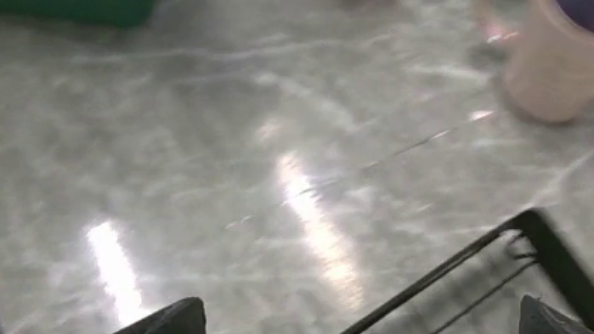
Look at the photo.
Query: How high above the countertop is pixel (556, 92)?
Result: around 5.0cm
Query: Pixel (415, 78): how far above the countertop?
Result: around 0.0cm
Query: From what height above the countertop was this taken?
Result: around 42.6cm
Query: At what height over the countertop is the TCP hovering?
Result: around 27.8cm
